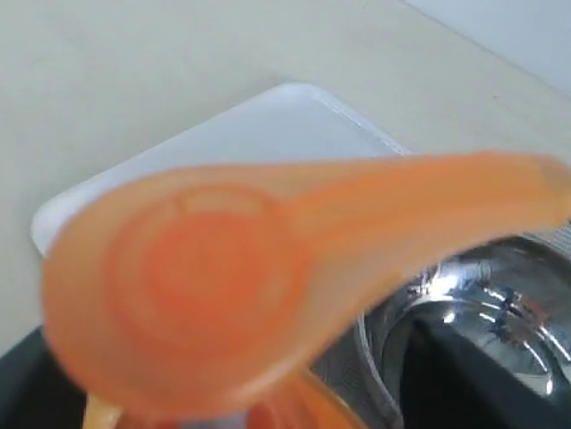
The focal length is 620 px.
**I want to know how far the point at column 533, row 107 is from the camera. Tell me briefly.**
The estimated depth of the point at column 533, row 107 from the camera is 22.3 in.

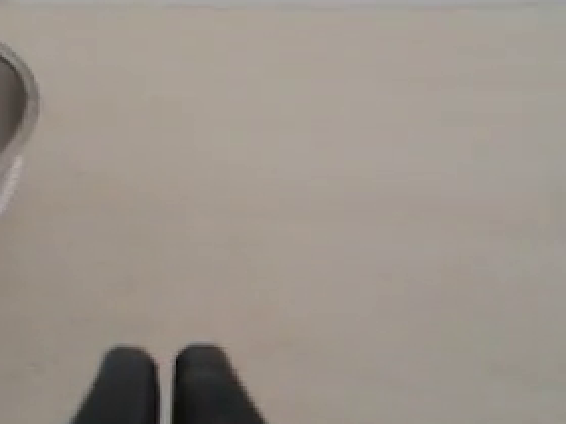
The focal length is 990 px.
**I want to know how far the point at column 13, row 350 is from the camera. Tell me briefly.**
The estimated depth of the point at column 13, row 350 from the camera is 15.6 in.

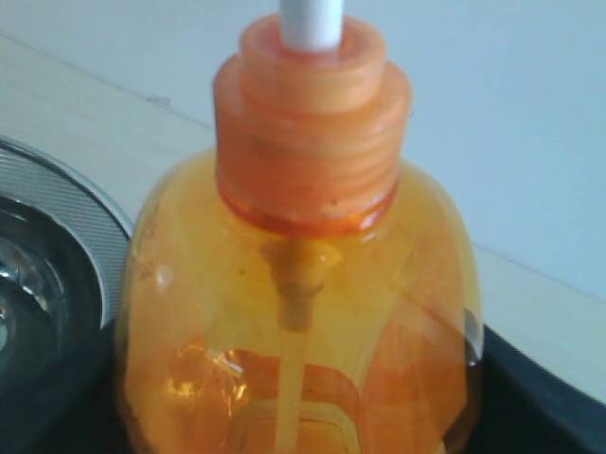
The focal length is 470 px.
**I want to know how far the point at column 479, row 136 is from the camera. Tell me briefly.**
The estimated depth of the point at column 479, row 136 from the camera is 15.6 in.

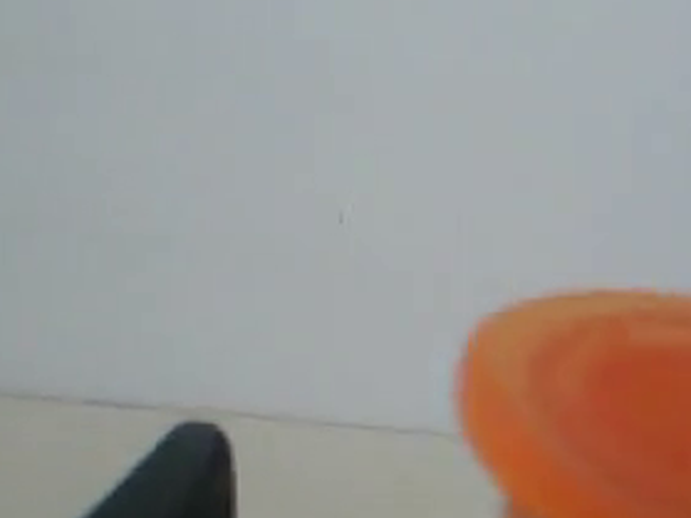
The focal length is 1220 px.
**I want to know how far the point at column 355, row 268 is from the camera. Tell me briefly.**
The estimated depth of the point at column 355, row 268 from the camera is 18.8 in.

